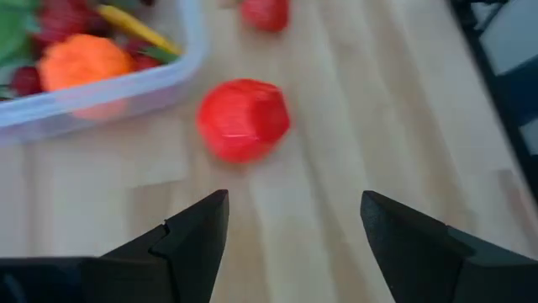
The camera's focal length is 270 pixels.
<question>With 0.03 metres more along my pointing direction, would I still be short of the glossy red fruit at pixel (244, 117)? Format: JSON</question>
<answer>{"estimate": true}</answer>
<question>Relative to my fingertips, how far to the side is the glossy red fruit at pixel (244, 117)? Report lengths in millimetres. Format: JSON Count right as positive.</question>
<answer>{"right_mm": -26}</answer>
